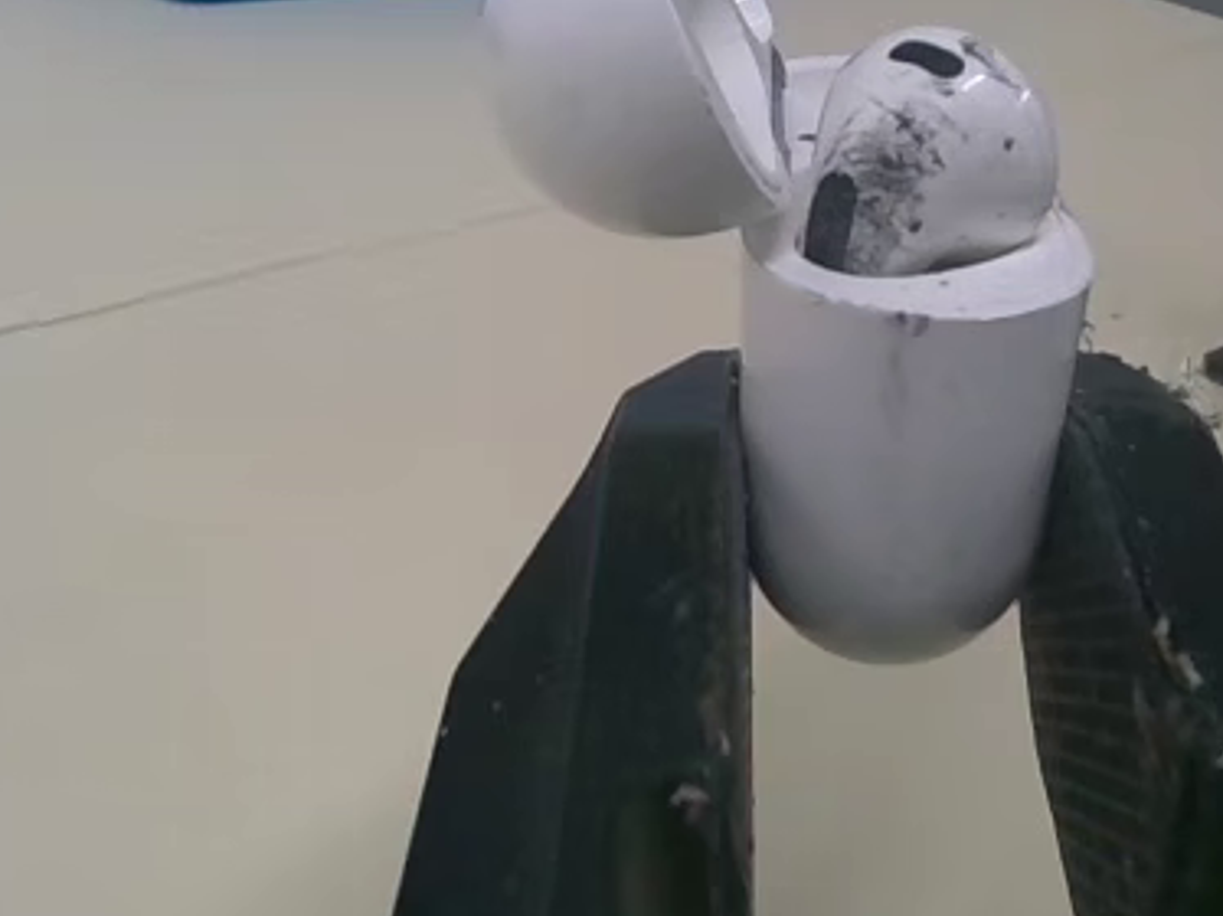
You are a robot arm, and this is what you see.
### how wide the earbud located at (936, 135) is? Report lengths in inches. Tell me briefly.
Looks like 0.6in.

